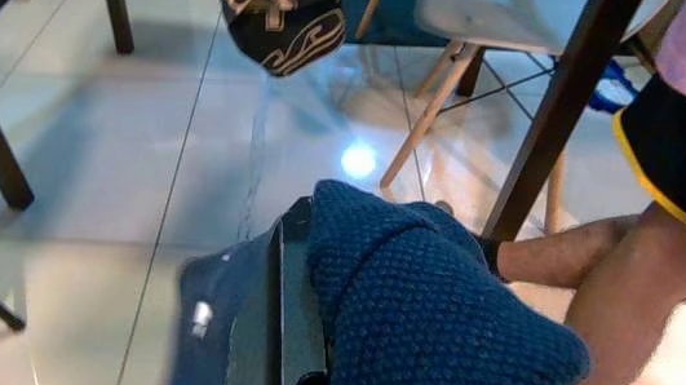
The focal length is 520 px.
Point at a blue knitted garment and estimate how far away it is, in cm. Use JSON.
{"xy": [450, 370], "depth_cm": 6.1}
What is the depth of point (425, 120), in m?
1.070
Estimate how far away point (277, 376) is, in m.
0.067
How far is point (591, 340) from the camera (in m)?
0.692
